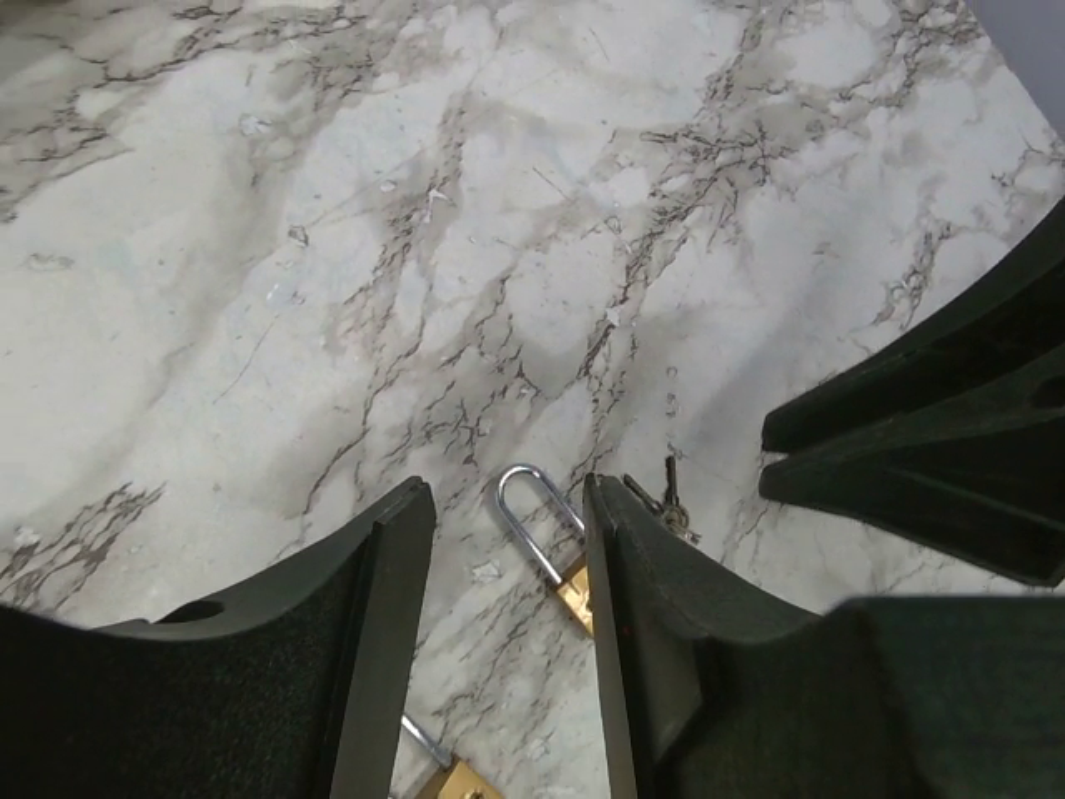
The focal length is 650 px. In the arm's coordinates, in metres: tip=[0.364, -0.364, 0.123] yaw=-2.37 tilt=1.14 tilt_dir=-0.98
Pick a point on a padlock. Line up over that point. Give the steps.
Padlock: pixel (568, 583)
Where the gripper would land: (418, 518)
Gap right in the picture ≈ 0.056 m
Gap up in the picture ≈ -0.025 m
Picture right, in the arm's axes = (cos(yaw), sin(yaw)) = (cos(-2.37), sin(-2.37)) = (-0.717, -0.697)
Picture up, in the arm's axes = (-sin(yaw), cos(yaw)) = (0.697, -0.717)
Move = gap right * picture right + gap up * picture up = 0.056 * (-0.717, -0.697) + (-0.025) * (0.697, -0.717) = (-0.058, -0.021) m
Target = tip + move = (0.364, -0.364) + (-0.058, -0.021) = (0.306, -0.385) m
Length of the move = sqrt((-0.058)^2 + (-0.021)^2) = 0.062 m
Lined up already (within 0.02 m)? 0.062 >= 0.02, so no
